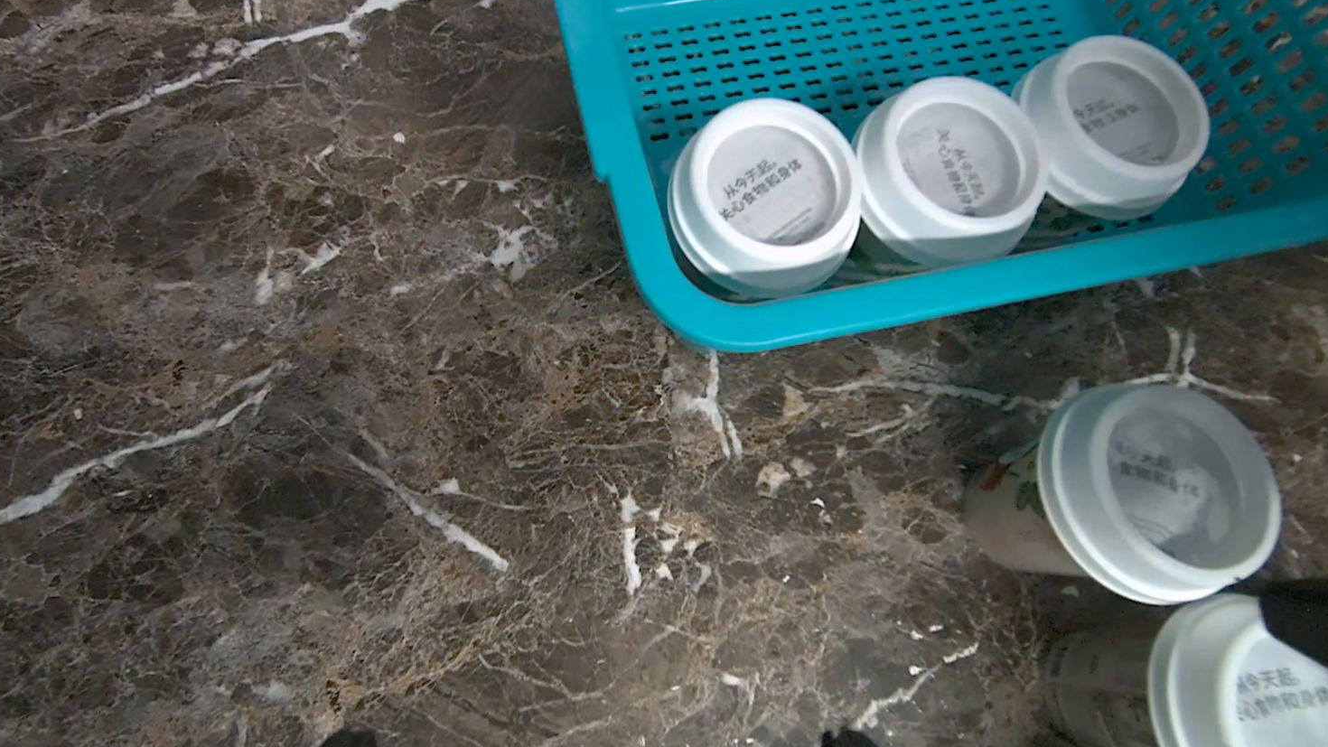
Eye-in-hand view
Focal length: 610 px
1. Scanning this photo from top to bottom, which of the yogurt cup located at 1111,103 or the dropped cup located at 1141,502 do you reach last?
the dropped cup
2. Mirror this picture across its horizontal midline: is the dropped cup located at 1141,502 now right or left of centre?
right
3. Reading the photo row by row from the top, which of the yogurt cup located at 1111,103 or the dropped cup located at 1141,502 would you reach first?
the yogurt cup
